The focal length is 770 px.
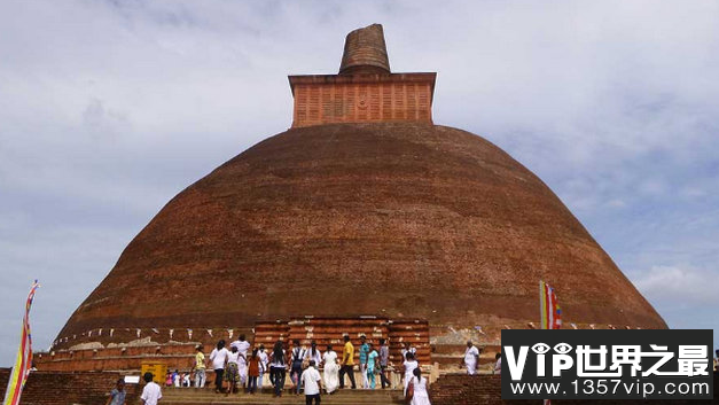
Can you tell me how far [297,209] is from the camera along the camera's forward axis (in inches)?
960

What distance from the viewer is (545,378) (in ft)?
36.8

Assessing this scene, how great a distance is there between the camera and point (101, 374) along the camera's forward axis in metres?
14.7

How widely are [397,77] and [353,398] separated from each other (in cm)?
2146

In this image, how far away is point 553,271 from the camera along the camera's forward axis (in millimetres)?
23656

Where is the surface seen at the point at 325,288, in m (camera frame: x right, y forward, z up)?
(-0.97, 21.84, -2.43)

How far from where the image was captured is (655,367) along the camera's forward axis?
36.8 ft

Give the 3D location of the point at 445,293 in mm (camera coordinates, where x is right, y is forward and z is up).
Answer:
(2428, 21859, -2557)

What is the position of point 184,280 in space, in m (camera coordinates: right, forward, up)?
(-5.32, 23.50, -2.37)

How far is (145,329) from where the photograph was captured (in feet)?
73.8

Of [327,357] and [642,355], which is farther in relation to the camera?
[327,357]

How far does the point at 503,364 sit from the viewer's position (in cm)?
1127

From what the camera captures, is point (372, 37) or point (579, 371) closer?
point (579, 371)

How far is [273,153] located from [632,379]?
18.6 meters

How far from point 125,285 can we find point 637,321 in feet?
53.6

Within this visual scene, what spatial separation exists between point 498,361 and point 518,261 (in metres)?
8.21

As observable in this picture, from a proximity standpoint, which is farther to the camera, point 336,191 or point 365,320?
point 336,191

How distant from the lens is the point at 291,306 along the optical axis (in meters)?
21.4

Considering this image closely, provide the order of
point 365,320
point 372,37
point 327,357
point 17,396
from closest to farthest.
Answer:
1. point 17,396
2. point 327,357
3. point 365,320
4. point 372,37

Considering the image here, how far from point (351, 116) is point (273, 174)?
6956mm

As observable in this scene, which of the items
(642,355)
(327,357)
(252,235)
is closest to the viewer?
(642,355)

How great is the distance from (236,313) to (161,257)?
4570mm

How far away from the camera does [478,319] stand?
840 inches
